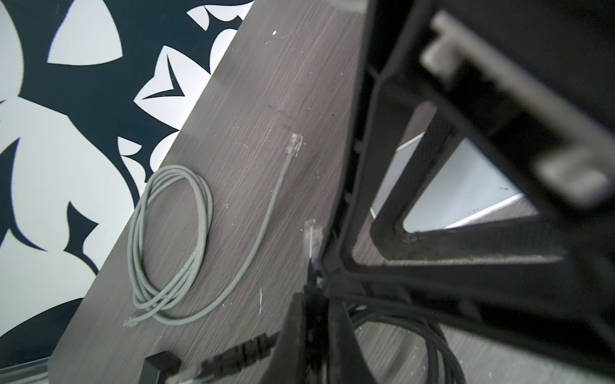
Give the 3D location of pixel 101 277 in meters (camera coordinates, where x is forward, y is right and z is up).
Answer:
(0.431, -0.391, -0.151)

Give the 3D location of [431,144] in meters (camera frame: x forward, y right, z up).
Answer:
(0.081, 0.048, 0.017)

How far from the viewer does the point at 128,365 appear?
1.076 ft

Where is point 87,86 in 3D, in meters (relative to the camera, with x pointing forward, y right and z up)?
(0.342, -0.341, 0.154)

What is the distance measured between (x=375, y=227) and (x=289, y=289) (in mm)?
153

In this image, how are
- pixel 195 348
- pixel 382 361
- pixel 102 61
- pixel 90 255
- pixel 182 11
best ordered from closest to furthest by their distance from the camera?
pixel 382 361 < pixel 195 348 < pixel 102 61 < pixel 182 11 < pixel 90 255

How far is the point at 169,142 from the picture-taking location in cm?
45.2

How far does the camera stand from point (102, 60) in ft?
1.113

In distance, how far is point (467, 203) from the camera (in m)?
0.144

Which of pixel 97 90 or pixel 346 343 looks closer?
pixel 346 343

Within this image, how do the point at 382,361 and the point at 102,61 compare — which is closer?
the point at 382,361

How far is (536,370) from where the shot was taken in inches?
5.05

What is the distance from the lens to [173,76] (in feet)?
1.322

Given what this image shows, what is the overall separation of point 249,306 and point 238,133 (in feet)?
0.713

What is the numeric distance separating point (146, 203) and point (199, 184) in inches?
5.21

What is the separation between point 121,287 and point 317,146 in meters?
0.410

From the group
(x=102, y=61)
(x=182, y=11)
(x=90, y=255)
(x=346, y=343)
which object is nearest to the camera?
(x=346, y=343)

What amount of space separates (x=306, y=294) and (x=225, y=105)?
353mm

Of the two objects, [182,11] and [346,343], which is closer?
[346,343]

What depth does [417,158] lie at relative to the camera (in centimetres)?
8.5

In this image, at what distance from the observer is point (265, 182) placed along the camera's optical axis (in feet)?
0.897

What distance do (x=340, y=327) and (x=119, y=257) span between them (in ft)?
1.634

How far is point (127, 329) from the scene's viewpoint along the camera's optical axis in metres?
0.349
